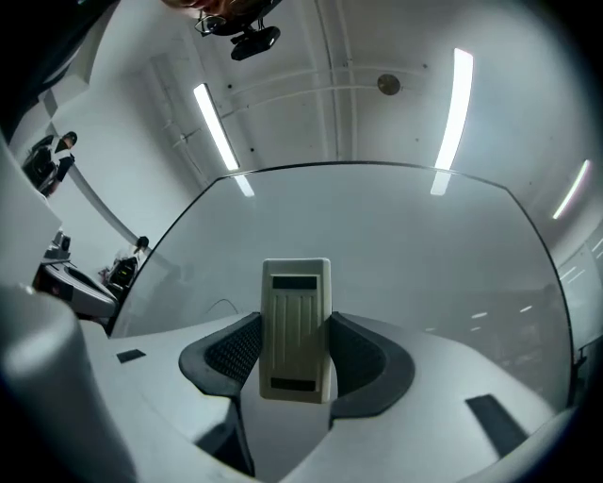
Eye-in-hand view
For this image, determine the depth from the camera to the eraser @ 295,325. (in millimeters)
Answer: 88 millimeters from the camera.
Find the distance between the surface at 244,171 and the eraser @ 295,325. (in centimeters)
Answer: Looks like 308.1 centimeters.
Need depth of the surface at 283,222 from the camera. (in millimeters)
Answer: About 287 millimeters from the camera.
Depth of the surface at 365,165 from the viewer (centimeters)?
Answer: 38.4 centimeters from the camera.
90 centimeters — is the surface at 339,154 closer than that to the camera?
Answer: no
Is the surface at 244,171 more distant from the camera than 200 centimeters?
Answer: yes
